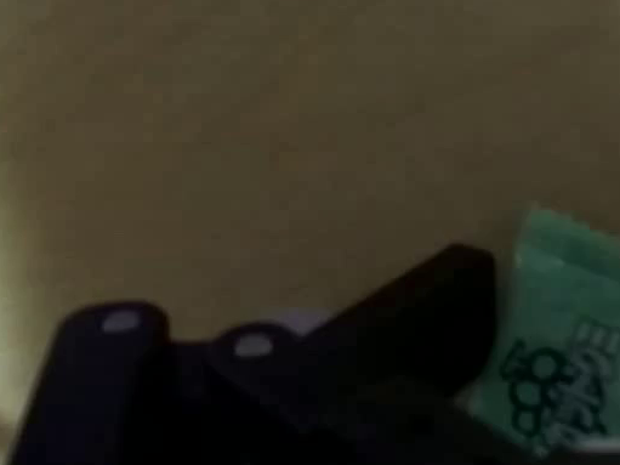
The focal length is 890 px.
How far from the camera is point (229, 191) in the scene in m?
0.17

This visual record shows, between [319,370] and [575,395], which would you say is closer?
[319,370]

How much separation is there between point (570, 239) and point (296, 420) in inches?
2.28

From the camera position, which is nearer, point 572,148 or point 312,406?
point 312,406

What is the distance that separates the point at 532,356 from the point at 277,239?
50 millimetres

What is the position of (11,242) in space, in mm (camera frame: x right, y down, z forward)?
(-55, 1, 177)

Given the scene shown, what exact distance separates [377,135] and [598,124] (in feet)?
0.13

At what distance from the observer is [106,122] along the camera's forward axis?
6.76 inches

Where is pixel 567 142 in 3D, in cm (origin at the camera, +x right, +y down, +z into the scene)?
(4.4, -1.5, 14.7)

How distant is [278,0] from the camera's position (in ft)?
0.53

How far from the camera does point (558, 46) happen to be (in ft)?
0.48

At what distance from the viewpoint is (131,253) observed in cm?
17.0

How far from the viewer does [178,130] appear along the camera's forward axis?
16.8cm

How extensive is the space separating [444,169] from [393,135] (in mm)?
11

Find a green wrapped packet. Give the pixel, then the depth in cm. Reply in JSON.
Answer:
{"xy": [616, 344], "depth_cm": 14.0}

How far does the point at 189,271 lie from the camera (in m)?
0.17

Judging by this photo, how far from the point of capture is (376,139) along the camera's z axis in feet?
0.52

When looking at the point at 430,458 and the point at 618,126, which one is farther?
the point at 618,126
